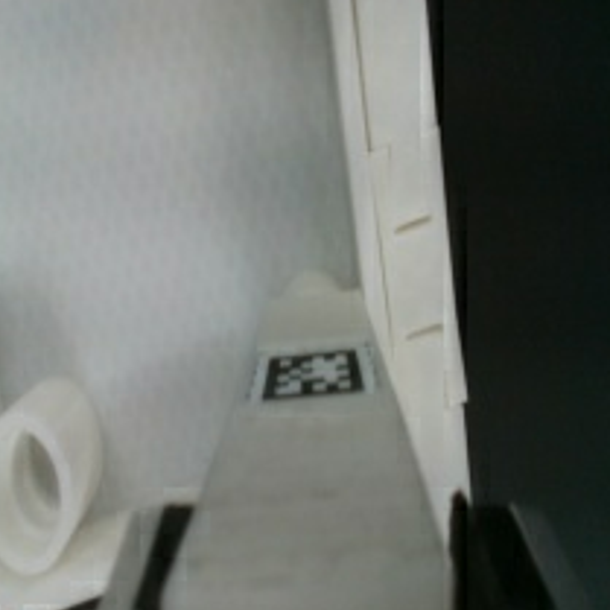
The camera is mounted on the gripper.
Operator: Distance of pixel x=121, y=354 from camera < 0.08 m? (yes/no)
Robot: No.
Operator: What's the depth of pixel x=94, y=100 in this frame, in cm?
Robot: 16.8 cm.
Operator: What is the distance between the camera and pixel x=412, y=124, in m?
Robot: 0.142 m.
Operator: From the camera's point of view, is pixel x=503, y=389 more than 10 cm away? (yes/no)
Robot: Yes.
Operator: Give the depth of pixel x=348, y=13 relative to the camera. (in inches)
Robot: 5.5 in.
